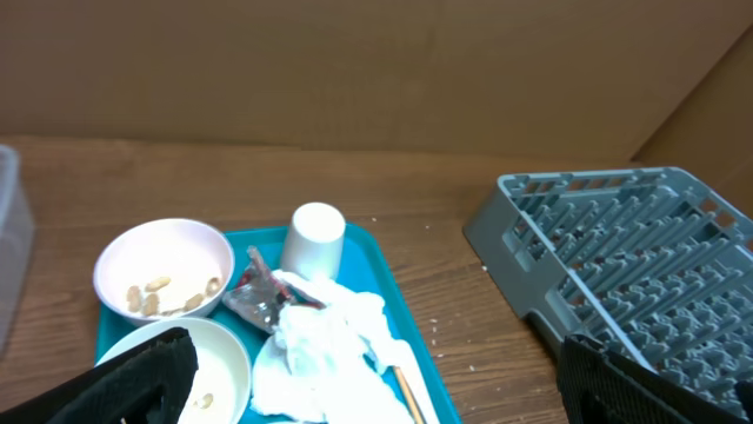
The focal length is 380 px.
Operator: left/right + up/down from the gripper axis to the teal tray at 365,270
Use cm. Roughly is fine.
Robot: 2 centimetres left, then 20 centimetres down.
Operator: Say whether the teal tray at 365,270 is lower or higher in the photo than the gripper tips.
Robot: Higher.
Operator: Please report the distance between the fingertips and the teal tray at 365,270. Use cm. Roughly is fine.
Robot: 39 centimetres.
